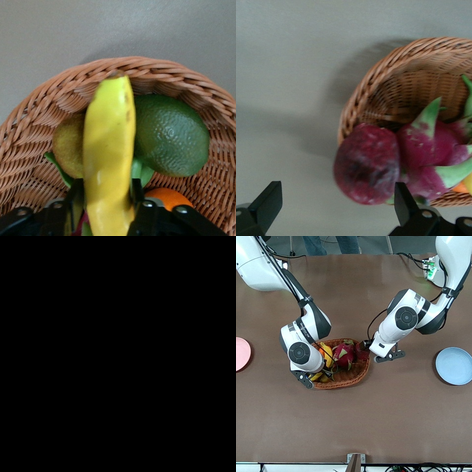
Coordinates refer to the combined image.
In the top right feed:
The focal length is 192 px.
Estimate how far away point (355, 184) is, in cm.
18.0
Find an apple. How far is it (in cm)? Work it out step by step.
Pixel: (367, 163)
Opposite edges: (358, 203), (377, 126)
Span in the image = √((377 - 358)² + (203 - 126)²) = 79 px
Actual span ≈ 7.7 cm
Depth = focal length · actual span / span in the image = 192 · 7.7 / 79 = 18.7 cm
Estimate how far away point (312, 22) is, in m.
0.24
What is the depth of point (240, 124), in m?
0.27
